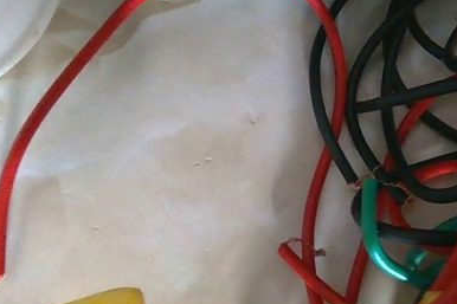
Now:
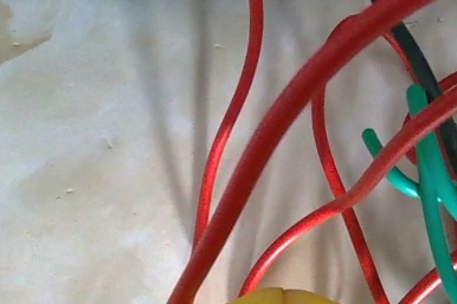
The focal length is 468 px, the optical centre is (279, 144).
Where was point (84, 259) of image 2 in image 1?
[218, 232]
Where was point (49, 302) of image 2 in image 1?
[178, 269]
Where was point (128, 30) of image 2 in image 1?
[280, 7]
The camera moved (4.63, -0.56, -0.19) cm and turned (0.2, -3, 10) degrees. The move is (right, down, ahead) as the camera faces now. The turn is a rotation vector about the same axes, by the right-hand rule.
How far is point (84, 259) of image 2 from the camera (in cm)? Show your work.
In image 1: (218, 232)
Lens distortion: small
Corrected for the turn = (218, 232) rotated by (-0.2, 3, -10) degrees = (259, 240)
Disparity in x = 259 − 84 = 175 px
Pixels from centre = 259 − 279 = -20 px
Depth = (focal length × move right − pixels from centre × move ahead) ÷ disparity = (468 × 4.63 − (-20) × (-0.19)) ÷ 175 = (2166.84 − 3.8) ÷ 175 = 2163.04 ÷ 175 = 12.4 cm
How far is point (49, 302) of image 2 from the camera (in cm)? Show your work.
In image 1: (178, 269)
Lens distortion: small
Corrected for the turn = (178, 269) rotated by (-0.2, 3, -10) degrees = (226, 283)
Disparity in x = 226 − 49 = 177 px
Pixels from centre = 226 − 279 = -53 px
Depth = (focal length × move right − pixels from centre × move ahead) ÷ disparity = (468 × 4.63 − (-53) × (-0.19)) ÷ 177 = (2166.84 − 10.07) ÷ 177 = 2156.77 ÷ 177 = 12.2 cm
